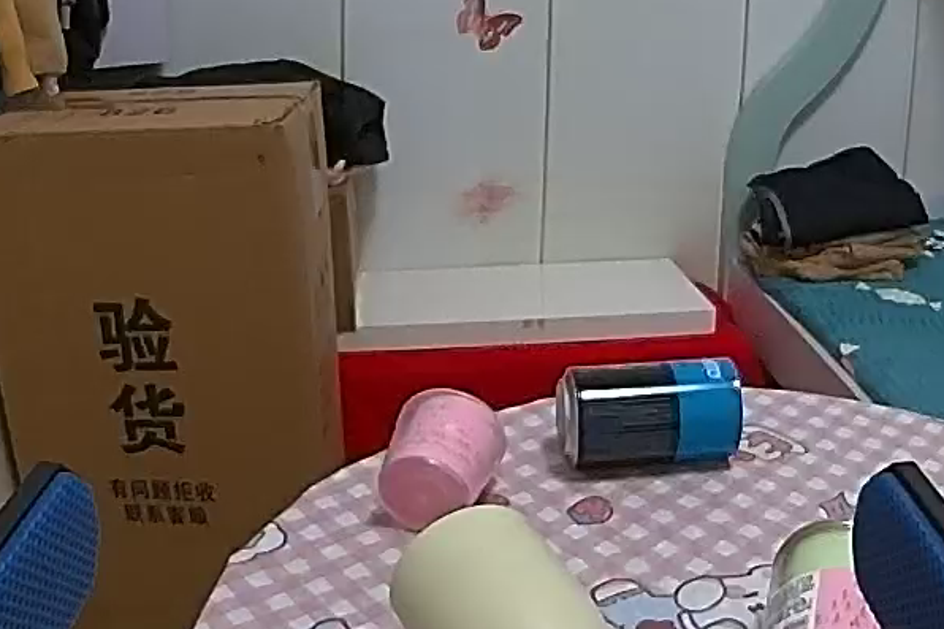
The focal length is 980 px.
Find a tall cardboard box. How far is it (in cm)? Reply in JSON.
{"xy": [156, 381], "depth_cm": 119.3}
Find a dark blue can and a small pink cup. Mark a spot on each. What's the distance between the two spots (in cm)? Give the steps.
Dark blue can: pixel (648, 415), depth ≈ 57.9 cm
Small pink cup: pixel (444, 453), depth ≈ 53.1 cm
Offset across the image ≈ 12.4 cm
Depth offset = 57.9 - 53.1 = 4.8 cm
Total distance = √(offset across the image² + depth offset²) = √(12.4² + 4.8²) = 13.3 cm
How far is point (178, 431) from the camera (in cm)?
121.3
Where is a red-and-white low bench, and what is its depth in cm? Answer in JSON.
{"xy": [529, 325], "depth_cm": 165.0}
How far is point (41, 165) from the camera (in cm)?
110.3
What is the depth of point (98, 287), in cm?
115.2
